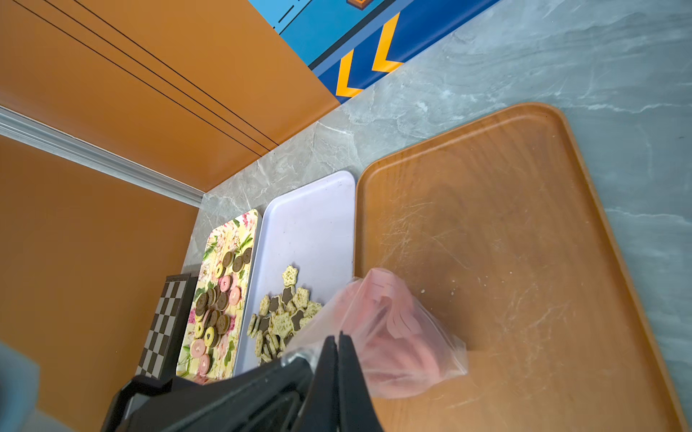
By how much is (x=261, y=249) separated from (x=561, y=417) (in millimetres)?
421

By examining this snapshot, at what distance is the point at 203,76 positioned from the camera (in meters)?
0.46

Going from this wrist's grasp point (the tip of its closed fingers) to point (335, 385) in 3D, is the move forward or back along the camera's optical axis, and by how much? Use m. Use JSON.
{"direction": "back", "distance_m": 0.026}

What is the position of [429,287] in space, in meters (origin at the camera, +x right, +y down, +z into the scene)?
(0.092, 0.072, 0.243)

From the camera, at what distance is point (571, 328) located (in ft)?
0.56

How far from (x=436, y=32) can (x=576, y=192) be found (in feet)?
1.00

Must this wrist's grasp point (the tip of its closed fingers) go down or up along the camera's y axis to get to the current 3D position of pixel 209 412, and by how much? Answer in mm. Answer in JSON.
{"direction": "down", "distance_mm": 27}

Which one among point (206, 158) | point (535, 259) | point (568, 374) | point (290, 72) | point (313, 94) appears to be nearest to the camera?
point (568, 374)

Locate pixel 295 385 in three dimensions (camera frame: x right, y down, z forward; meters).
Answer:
(-0.019, 0.072, 0.108)

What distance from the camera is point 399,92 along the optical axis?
0.37 metres

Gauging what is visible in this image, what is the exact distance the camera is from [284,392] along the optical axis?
106mm

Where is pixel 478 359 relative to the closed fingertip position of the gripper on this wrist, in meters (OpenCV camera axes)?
(0.114, 0.063, 0.104)

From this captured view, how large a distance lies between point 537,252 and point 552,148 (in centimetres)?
9.0

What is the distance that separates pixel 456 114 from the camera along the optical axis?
0.970 feet

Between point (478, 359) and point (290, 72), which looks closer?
point (478, 359)

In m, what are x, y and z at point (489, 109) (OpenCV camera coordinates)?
(0.169, -0.106, 0.271)

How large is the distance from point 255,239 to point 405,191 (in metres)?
0.30

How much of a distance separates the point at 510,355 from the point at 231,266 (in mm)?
481

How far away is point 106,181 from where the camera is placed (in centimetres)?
66.4

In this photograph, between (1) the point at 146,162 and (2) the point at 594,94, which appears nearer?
(2) the point at 594,94

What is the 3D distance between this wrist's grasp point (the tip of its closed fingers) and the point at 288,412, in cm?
4.1

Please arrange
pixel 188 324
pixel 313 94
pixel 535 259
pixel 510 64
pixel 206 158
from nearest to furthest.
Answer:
pixel 535 259 → pixel 510 64 → pixel 313 94 → pixel 188 324 → pixel 206 158

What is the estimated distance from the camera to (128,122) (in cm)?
56.6

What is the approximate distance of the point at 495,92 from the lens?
27.3 centimetres

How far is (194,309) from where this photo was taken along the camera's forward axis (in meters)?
0.53

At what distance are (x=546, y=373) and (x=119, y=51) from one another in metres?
0.69

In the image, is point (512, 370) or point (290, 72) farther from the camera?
point (290, 72)
